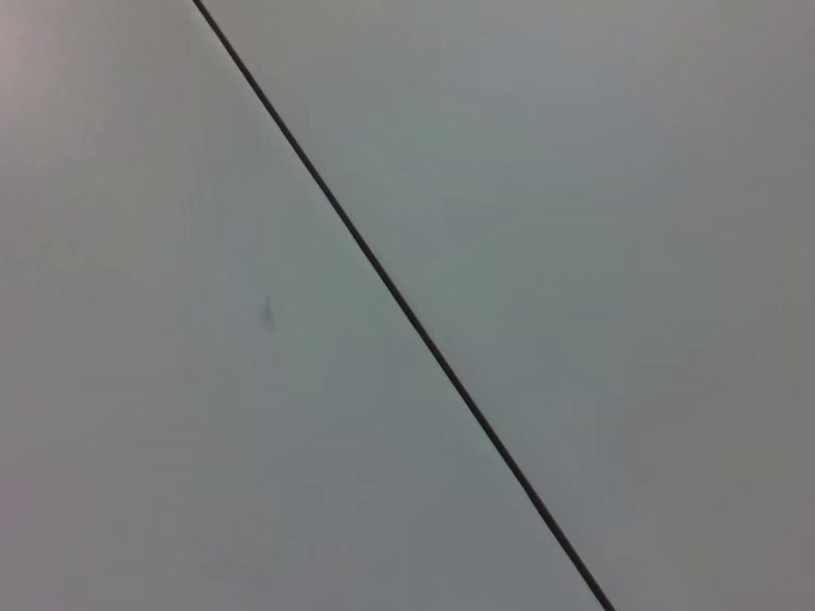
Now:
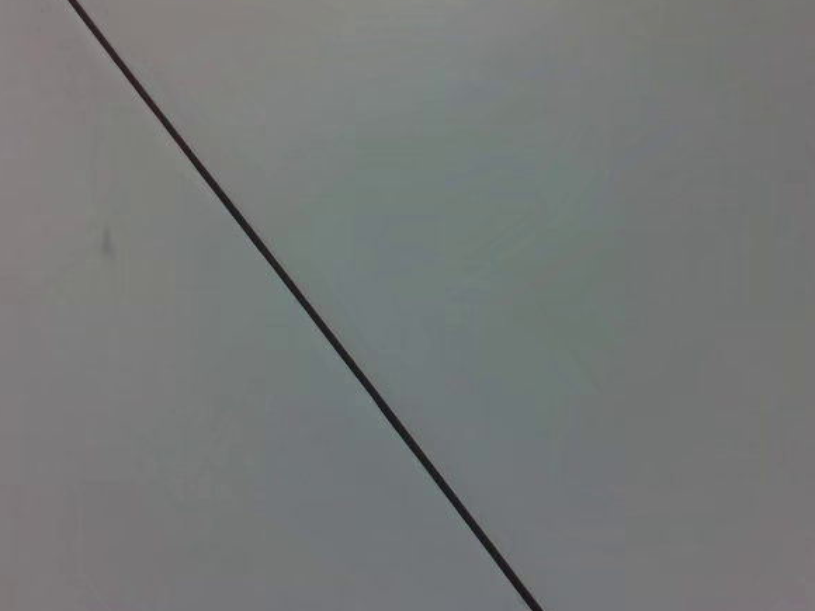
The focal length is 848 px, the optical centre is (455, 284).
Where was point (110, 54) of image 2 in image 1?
[280, 125]
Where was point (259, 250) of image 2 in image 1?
[414, 328]
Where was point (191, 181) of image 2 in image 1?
[351, 254]
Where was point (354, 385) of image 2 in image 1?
[506, 477]
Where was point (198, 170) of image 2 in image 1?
[358, 243]
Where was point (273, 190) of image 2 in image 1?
[431, 266]
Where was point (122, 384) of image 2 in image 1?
[273, 457]
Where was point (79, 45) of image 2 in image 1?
[251, 116]
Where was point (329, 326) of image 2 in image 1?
[482, 412]
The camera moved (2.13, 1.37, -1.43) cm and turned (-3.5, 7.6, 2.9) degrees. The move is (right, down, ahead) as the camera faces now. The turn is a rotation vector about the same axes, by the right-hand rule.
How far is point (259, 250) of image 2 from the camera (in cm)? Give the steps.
In image 1: (414, 328)
Lens distortion: small
Corrected for the turn = (414, 328) rotated by (3.5, -7.6, -2.9) degrees = (301, 281)
Shift in x = 301 − 259 = 42 px
Pixels from centre = 301 − 455 = -154 px
Depth = (focal length × move right − pixels from centre × move ahead) ÷ shift = (848 × 2.13 − (-154) × (-1.43)) ÷ 42 = (1806.24 − 220.22) ÷ 42 = 1586.02 ÷ 42 = 37.8 cm
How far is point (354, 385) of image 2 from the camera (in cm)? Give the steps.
In image 1: (506, 477)
Lens distortion: small
Corrected for the turn = (506, 477) rotated by (3.5, -7.6, -2.9) degrees = (402, 423)
Shift in x = 402 − 354 = 48 px
Pixels from centre = 402 − 455 = -53 px
Depth = (focal length × move right − pixels from centre × move ahead) ÷ shift = (848 × 2.13 − (-53) × (-1.43)) ÷ 48 = (1806.24 − 75.79) ÷ 48 = 1730.45 ÷ 48 = 36.1 cm
